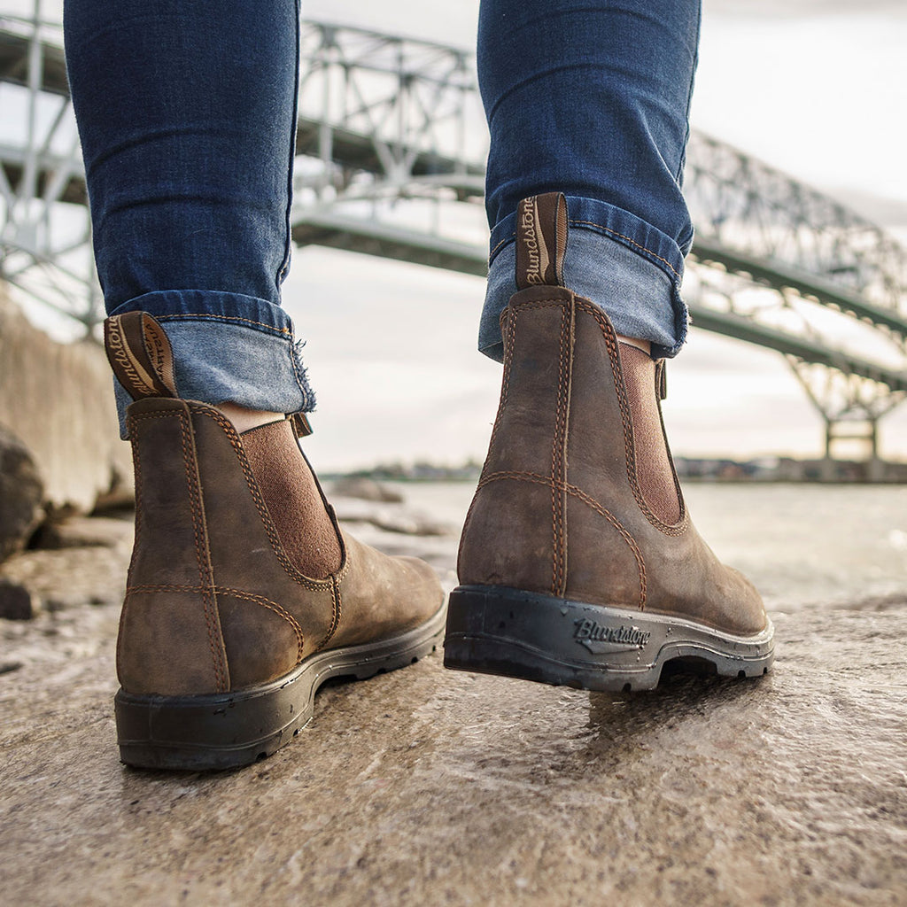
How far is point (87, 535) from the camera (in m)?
2.707
